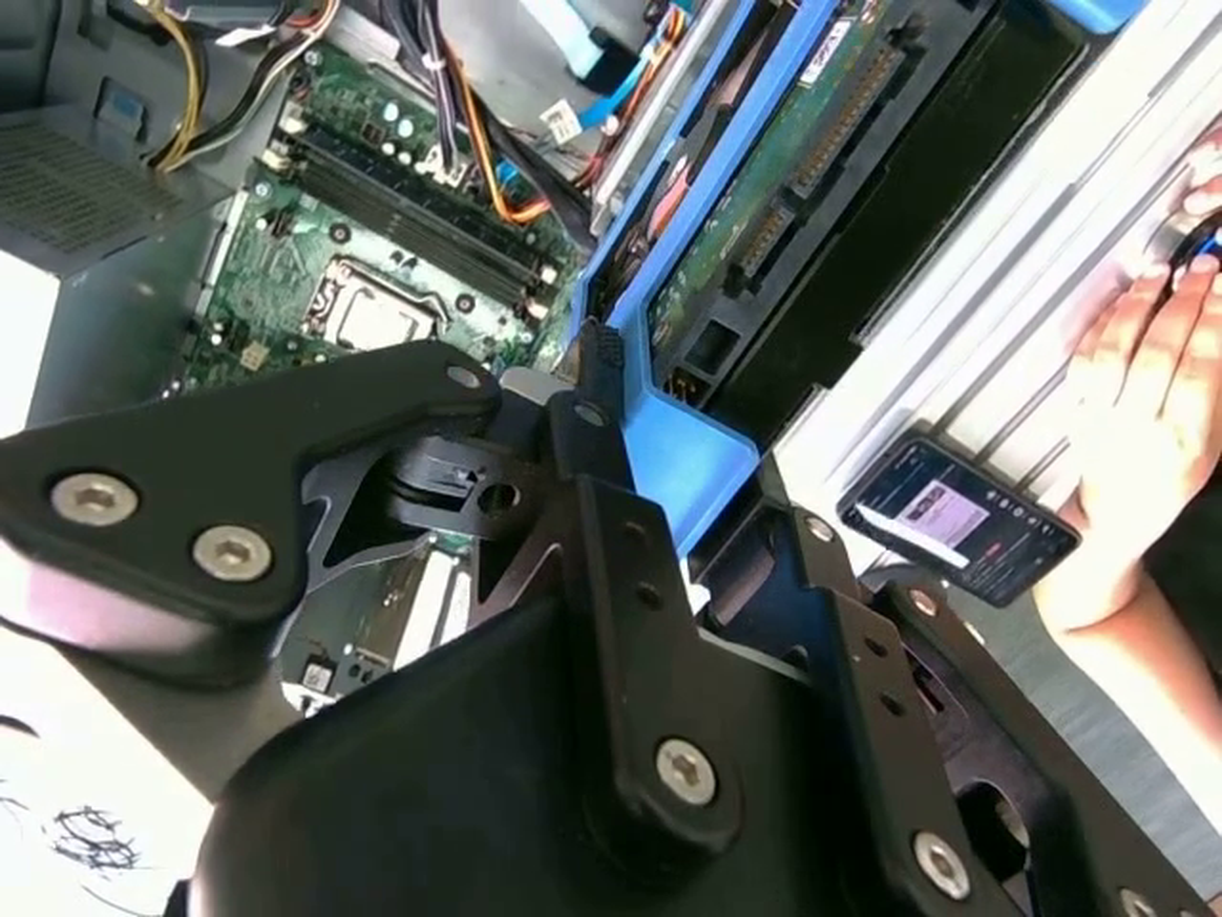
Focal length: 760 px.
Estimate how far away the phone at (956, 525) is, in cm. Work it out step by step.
True span ≈ 7.8 cm
Endpoints: (930, 568), (989, 474)
Apparent span = √((989 − 930)² + (568 − 474)²) = 111 px
Distance = focal length × true span ÷ apparent span = 760 × 7.8 ÷ 111 = 53.4 cm
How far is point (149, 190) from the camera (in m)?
0.36
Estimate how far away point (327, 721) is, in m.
0.06
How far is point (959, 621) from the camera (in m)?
0.12
